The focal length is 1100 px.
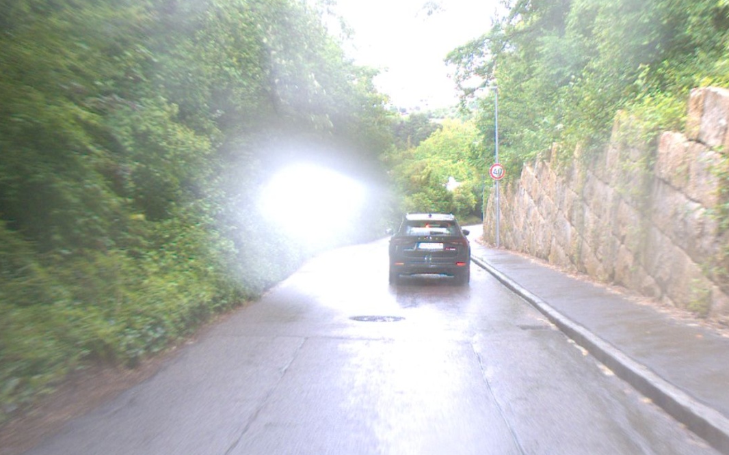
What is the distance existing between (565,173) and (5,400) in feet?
65.3

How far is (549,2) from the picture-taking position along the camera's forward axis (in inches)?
1884

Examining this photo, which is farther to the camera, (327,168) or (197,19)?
(327,168)

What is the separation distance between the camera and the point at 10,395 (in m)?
8.23

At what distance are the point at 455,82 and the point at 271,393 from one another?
45878 mm

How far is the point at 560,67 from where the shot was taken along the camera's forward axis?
38.0 metres

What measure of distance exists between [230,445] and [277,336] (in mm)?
6537

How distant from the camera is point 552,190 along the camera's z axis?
2952cm

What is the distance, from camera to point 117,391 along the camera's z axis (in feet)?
31.3

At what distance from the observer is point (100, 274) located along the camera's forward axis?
1249 centimetres

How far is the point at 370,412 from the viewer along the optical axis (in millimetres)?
8719

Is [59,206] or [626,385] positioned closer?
[626,385]

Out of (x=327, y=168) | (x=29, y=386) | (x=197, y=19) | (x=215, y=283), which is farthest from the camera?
(x=327, y=168)

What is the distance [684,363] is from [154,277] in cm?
639

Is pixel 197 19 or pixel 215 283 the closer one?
pixel 215 283

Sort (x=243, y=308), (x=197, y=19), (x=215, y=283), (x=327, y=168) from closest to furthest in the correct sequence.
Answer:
(x=215, y=283) → (x=243, y=308) → (x=197, y=19) → (x=327, y=168)

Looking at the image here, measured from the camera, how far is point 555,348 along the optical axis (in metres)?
13.1

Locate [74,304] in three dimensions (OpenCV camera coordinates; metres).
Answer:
(-2.73, 0.69, 10.68)

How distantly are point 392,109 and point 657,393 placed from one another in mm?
55913

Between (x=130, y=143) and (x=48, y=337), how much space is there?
5279 mm

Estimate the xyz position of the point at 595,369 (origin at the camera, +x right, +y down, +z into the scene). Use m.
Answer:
(2.37, 1.39, 11.19)

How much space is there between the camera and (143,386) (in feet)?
32.2

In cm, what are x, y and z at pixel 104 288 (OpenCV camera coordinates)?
(-262, 59, 1141)
